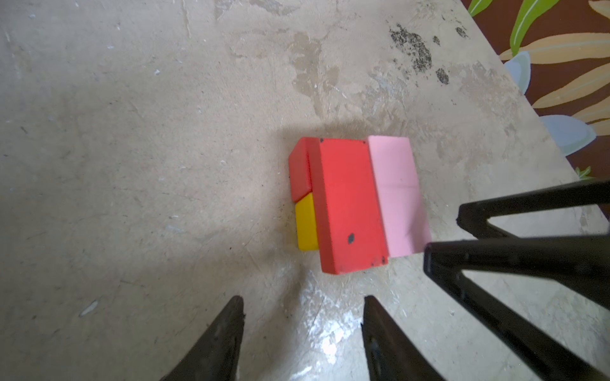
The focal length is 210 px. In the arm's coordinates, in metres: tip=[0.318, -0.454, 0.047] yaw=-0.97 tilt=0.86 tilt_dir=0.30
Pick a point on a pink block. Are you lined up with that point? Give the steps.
Pink block: at (396, 194)
Going straight down, the gripper lands at: (284, 302)
Gap right in the picture ≈ 0.048 m
Gap up in the picture ≈ 0.051 m
Picture right, in the arm's axes = (cos(yaw), sin(yaw)) = (cos(-0.97), sin(-0.97)) = (0.565, -0.825)
Picture up, in the arm's axes = (-sin(yaw), cos(yaw)) = (0.825, 0.565)
Move = gap right × picture right + gap up × picture up = 0.048 × (0.565, -0.825) + 0.051 × (0.825, 0.565) = (0.069, -0.011) m
Target = tip + move = (0.318, -0.454) + (0.069, -0.011) = (0.387, -0.465) m
Length of the move = √(0.069² + (-0.011)²) = 0.070 m
Lined up (within 0.02 m)? 0.070 ≥ 0.02, so no
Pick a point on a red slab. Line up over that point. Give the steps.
Red slab: at (349, 204)
Going straight down, the gripper lands at: (284, 302)
Gap right in the picture ≈ 0.020 m
Gap up in the picture ≈ 0.043 m
Picture right, in the arm's axes = (cos(yaw), sin(yaw)) = (cos(-0.97), sin(-0.97)) = (0.565, -0.825)
Picture up, in the arm's axes = (-sin(yaw), cos(yaw)) = (0.825, 0.565)
Move = gap right × picture right + gap up × picture up = 0.020 × (0.565, -0.825) + 0.043 × (0.825, 0.565) = (0.047, 0.008) m
Target = tip + move = (0.318, -0.454) + (0.047, 0.008) = (0.365, -0.446) m
Length of the move = √(0.047² + 0.008²) = 0.048 m
Already lined up (within 0.02 m)? 0.048 ≥ 0.02, so no
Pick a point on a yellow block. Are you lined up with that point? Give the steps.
Yellow block: at (306, 224)
Going straight down, the gripper lands at: (284, 302)
Gap right in the picture ≈ 0.007 m
Gap up in the picture ≈ 0.039 m
Picture right, in the arm's axes = (cos(yaw), sin(yaw)) = (cos(-0.97), sin(-0.97)) = (0.565, -0.825)
Picture up, in the arm's axes = (-sin(yaw), cos(yaw)) = (0.825, 0.565)
Move = gap right × picture right + gap up × picture up = 0.007 × (0.565, -0.825) + 0.039 × (0.825, 0.565) = (0.036, 0.016) m
Target = tip + move = (0.318, -0.454) + (0.036, 0.016) = (0.354, -0.438) m
Length of the move = √(0.036² + 0.016²) = 0.039 m
Lined up (within 0.02 m)? 0.039 ≥ 0.02, so no
